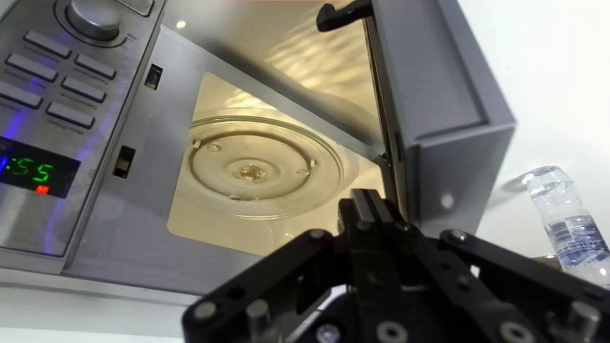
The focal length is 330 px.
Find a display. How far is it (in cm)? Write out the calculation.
Location: (39, 170)
Endpoints: (28, 188), (40, 149)
Span in the image = √((40 − 28)² + (188 − 149)²) = 41 px
Real span ≈ 2.3 cm
Distance from the camera = focal length × real span / span in the image = 330 × 2.3 / 41 = 18.5 cm
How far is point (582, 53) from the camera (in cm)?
36.5
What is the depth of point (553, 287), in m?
0.093
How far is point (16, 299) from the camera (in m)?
0.228
